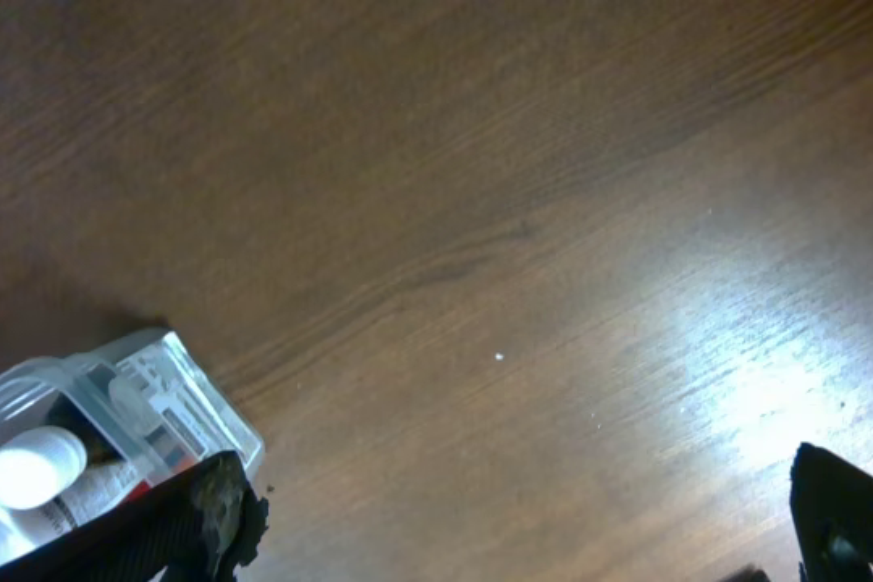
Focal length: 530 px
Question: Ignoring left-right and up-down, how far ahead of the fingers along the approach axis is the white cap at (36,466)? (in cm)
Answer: 9.6 centimetres in the pointing direction.

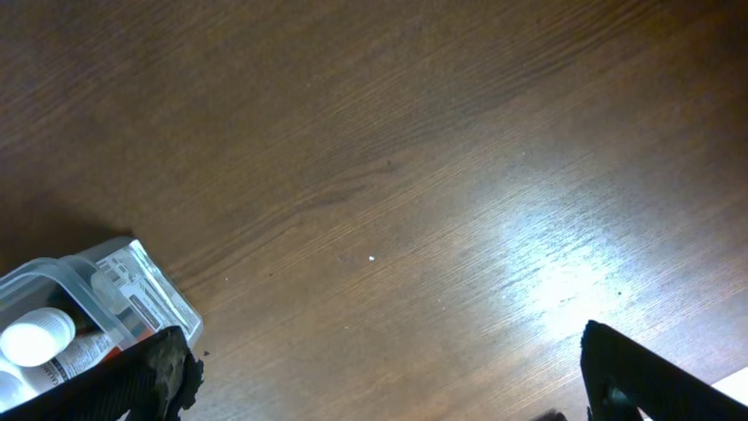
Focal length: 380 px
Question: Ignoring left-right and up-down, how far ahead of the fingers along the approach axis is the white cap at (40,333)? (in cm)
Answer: 9.8 centimetres in the pointing direction.

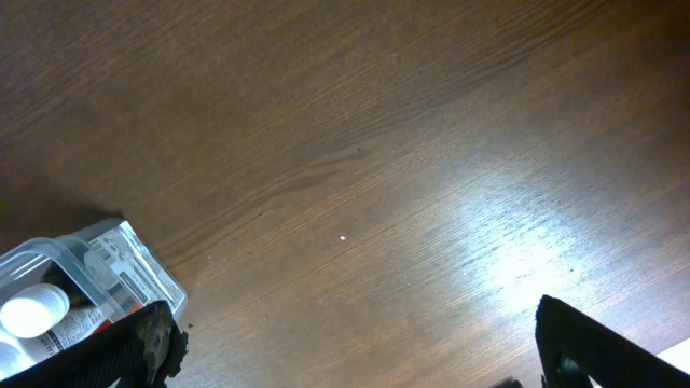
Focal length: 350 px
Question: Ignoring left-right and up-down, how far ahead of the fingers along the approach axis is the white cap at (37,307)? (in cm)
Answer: 9.8 centimetres in the pointing direction.

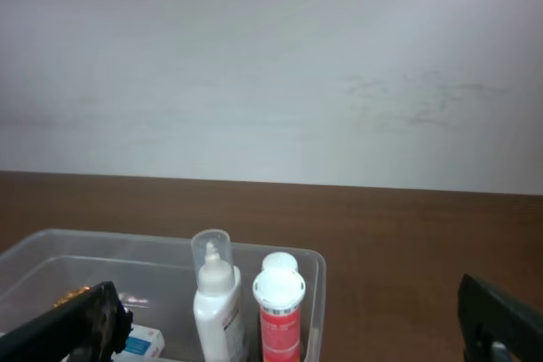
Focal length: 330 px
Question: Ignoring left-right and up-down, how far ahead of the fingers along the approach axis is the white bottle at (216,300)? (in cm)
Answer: 12.3 centimetres in the pointing direction.

